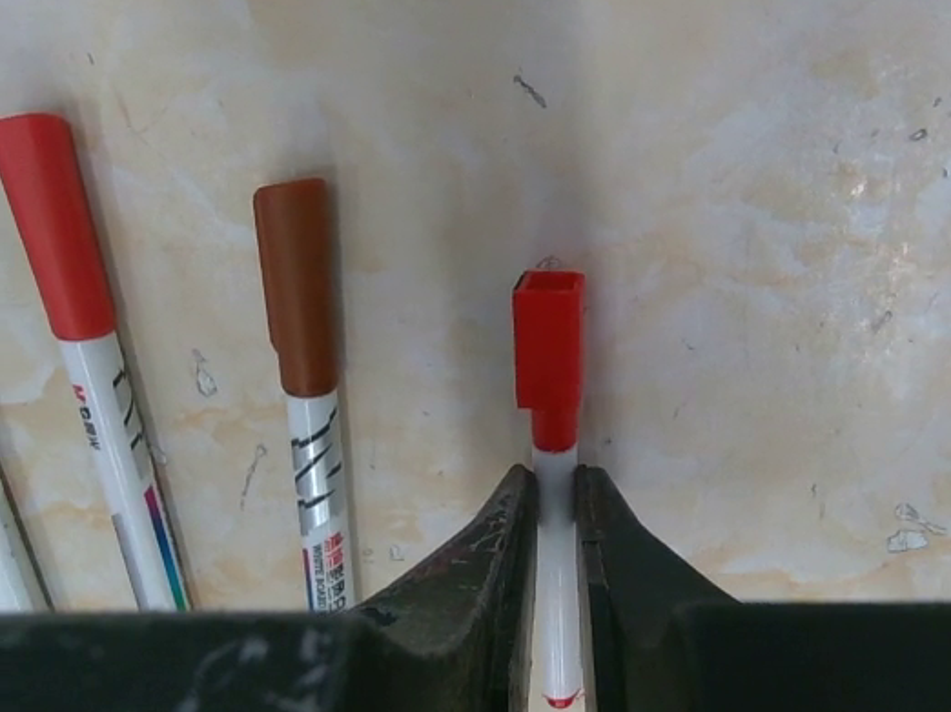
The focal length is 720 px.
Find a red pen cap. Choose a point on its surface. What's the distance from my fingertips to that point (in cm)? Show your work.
Where the fingertips would meet: at (561, 487), depth ≈ 14.9 cm
Red pen cap: at (39, 170), depth ≈ 12.6 cm
Ahead = object depth - fingertip depth = 12.6 - 14.9 = -2.3 cm
Right of the fingertips ≈ -9.3 cm
Down from the fingertips ≈ -5.9 cm
Distance = √(ahead² + right² + down²) = √((-2.3)² + (-9.3)² + (-5.9)²) = 11.3 cm
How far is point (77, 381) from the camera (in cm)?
14.3
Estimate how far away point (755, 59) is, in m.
0.12
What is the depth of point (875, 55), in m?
0.12
